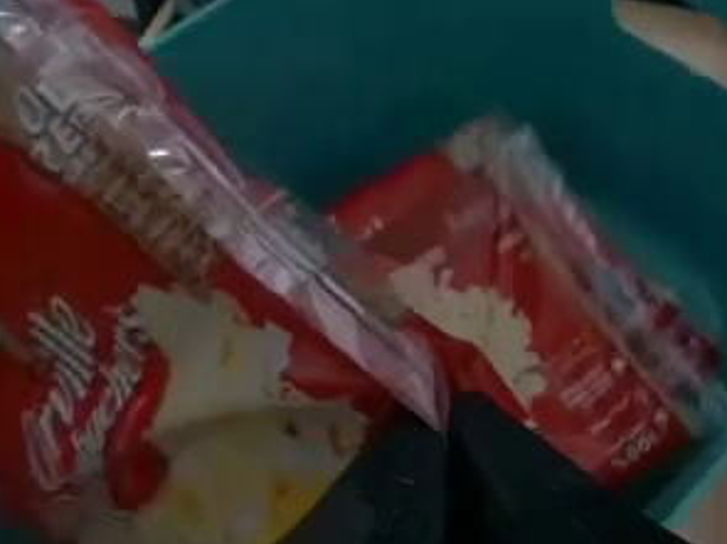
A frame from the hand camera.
Question: Compute the depth of the red popcorn bag seen at (154,355) in camera coordinates.
Answer: approx. 11.8 centimetres

Question: Give me the depth of the surface at (190,163).
Answer: approx. 10.6 centimetres

Question: Next, the distance between the red popcorn bag seen at (154,355) and the surface at (536,240).
Answer: approx. 13.1 centimetres

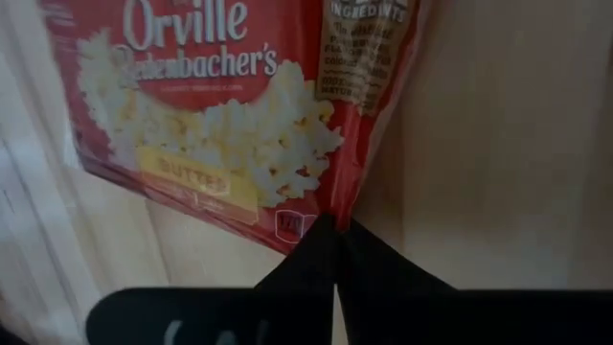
Question: Compute the depth of the surface at (303,152) in camera coordinates.
Answer: approx. 9.8 centimetres

Question: Give me the depth of the bag seen at (220,125).
Answer: approx. 10.8 centimetres

Question: Next, the distance between the bag seen at (220,125) and the surface at (244,23).
Answer: approx. 3.4 centimetres

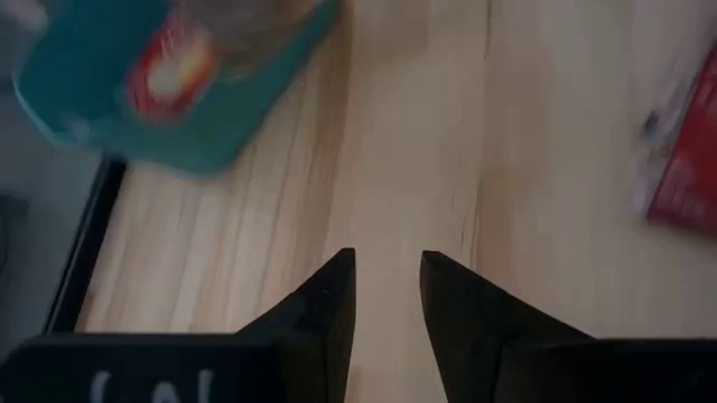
Question: Compute the depth of the tub seen at (77,106) in camera coordinates.
Answer: approx. 32.9 centimetres

Question: Give me the depth of the surface at (76,227).
Answer: approx. 38.9 centimetres

Question: Next, the distance between the tub seen at (77,106) and the surface at (502,119).
Answer: approx. 36.7 centimetres

